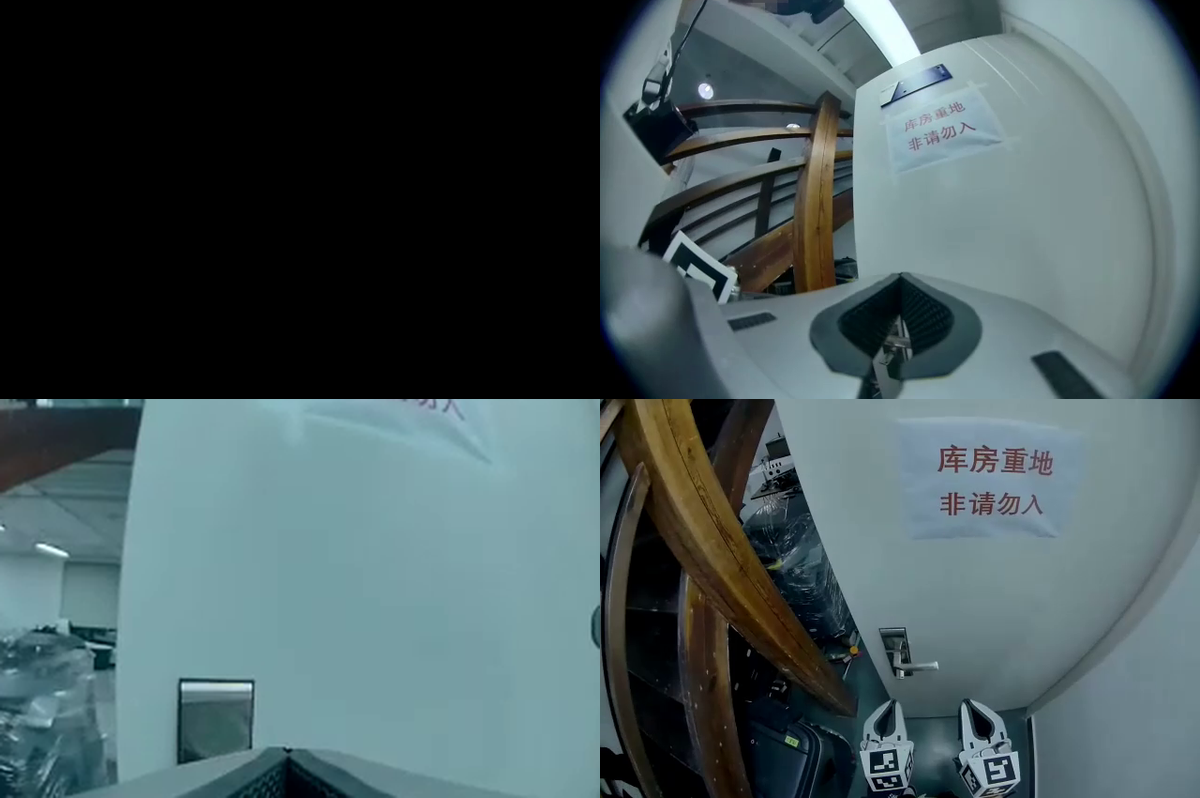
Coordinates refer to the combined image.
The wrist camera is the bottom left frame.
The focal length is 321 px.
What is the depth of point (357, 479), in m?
0.32
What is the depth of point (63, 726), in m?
0.81
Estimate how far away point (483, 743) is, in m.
0.35
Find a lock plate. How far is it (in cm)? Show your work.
Location: (216, 720)
Edge pixels: (178, 721), (252, 721)
Size in pixels = 252 - 178 = 74 px
Real size ≈ 6.5 cm
Depth = focal length × real size / size in pixels = 321 × 6.5 / 74 = 28.2 cm
